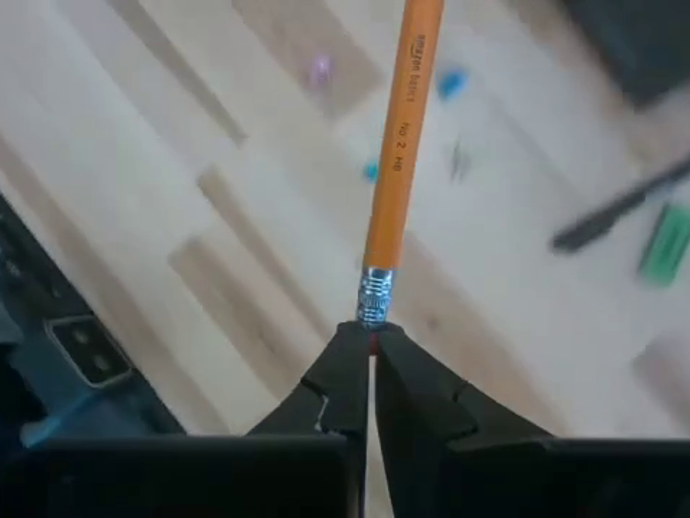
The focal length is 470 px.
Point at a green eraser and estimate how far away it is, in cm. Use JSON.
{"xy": [666, 251], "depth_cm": 27.7}
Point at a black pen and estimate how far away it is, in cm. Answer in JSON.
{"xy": [597, 223], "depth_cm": 27.8}
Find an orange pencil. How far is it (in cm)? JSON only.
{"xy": [417, 43], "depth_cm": 9.1}
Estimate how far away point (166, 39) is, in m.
0.293
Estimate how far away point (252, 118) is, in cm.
29.0
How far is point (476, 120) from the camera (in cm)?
28.7
